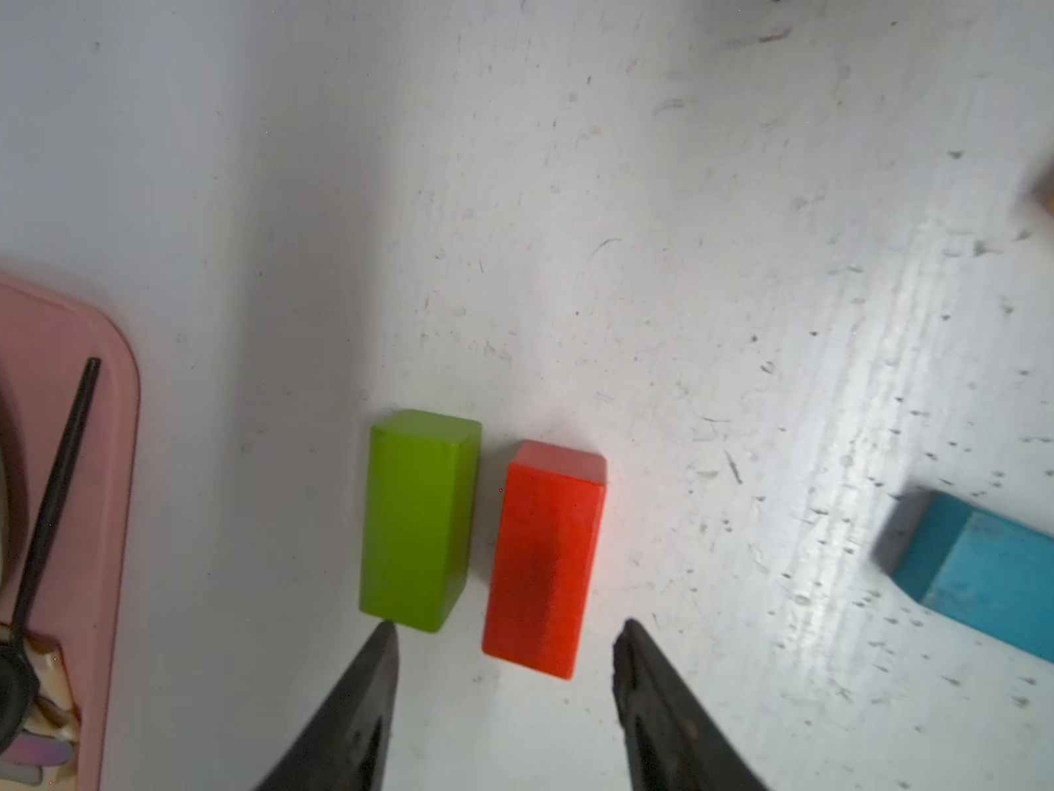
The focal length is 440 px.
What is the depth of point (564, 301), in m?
0.151
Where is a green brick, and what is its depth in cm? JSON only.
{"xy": [418, 520], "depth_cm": 14.1}
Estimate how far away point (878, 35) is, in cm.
12.4
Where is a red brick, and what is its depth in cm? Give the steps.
Pixel: (543, 559)
Endpoints: (495, 550), (593, 568)
Size in pixels = sqrt((593 - 495)^2 + (568 - 550)^2) = 100 px
True size ≈ 2.9 cm
Distance from the camera = focal length * true size / size in pixels = 440 * 2.9 / 100 = 12.8 cm
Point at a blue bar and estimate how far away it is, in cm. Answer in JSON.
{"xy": [1026, 602], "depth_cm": 11.8}
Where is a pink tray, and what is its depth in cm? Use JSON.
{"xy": [108, 412], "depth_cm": 20.1}
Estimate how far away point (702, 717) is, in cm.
6.8
